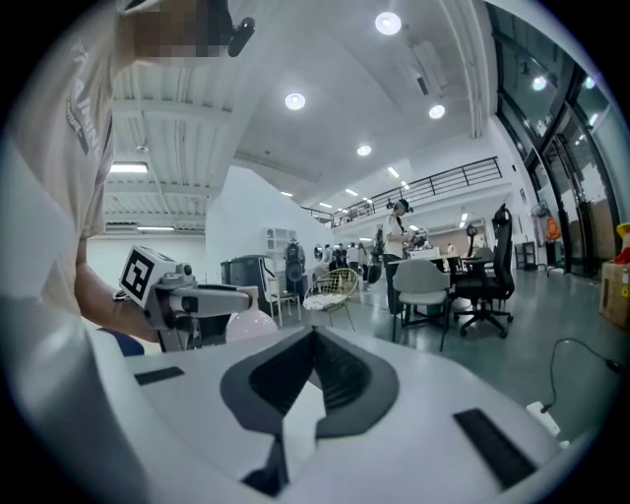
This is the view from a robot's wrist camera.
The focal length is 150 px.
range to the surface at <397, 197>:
5.5 m.
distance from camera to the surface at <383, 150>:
5.1 m.
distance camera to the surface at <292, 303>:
3.1 m.
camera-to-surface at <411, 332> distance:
1.3 m.
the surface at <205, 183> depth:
2.4 m.
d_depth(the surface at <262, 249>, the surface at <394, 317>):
2.2 m.
